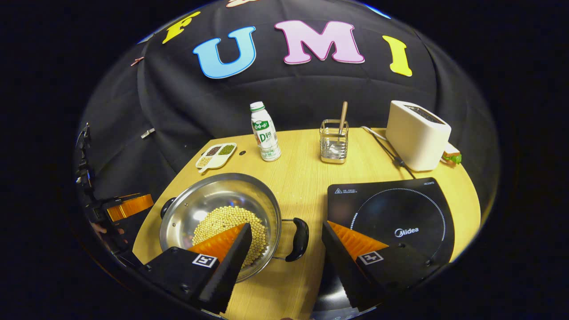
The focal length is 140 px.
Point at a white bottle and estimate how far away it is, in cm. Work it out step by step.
Location: (265, 131)
Edge pixels: (254, 134), (275, 128)
Span in the image = √((275 - 254)² + (134 - 128)²) = 22 px
True span ≈ 6.6 cm
Distance from the camera = focal length · true span / span in the image = 140 · 6.6 / 22 = 42.0 cm
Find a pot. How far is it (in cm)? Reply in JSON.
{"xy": [214, 195], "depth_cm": 33.5}
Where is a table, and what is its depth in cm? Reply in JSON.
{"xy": [302, 178], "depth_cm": 39.6}
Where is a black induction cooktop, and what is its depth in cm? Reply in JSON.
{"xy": [391, 218], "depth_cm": 19.6}
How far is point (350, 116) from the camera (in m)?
0.664
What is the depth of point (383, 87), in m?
0.508
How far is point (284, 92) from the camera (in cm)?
61.9
